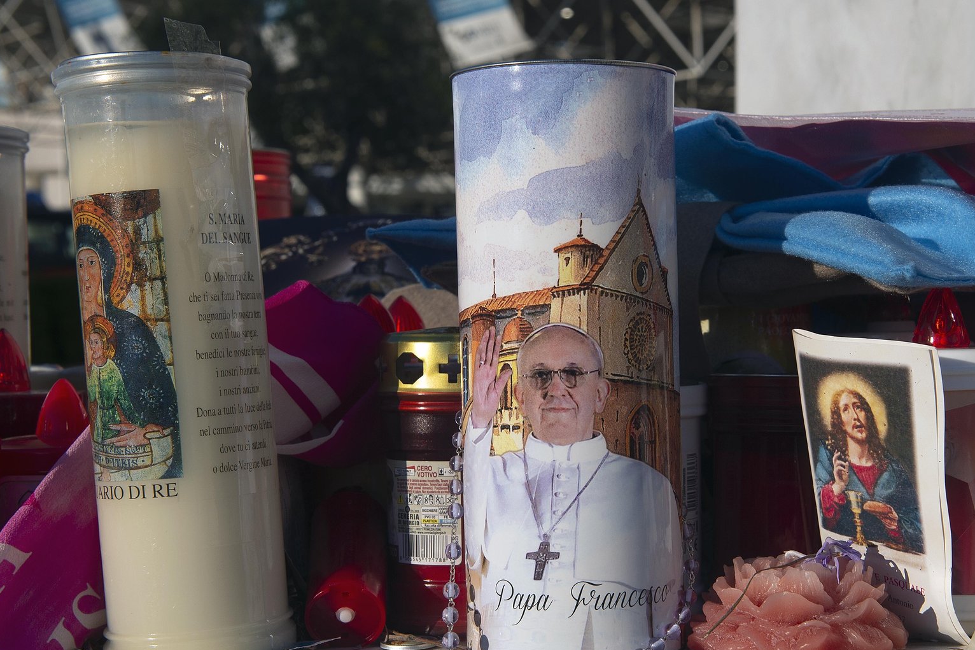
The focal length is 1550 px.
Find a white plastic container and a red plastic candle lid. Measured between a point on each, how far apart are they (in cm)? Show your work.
White plastic container: pixel (972, 466), depth ≈ 63.9 cm
Red plastic candle lid: pixel (345, 610), depth ≈ 66.2 cm
Offset across the image ≈ 26.9 cm
Depth offset = 66.2 - 63.9 = 2.3 cm
Distance = √(offset across the image² + depth offset²) = √(26.9² + 2.3²) = 27.0 cm
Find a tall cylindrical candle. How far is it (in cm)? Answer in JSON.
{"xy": [173, 360], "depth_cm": 61.6}
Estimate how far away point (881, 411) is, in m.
0.63
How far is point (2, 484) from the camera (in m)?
0.69
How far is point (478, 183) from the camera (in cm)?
62.3
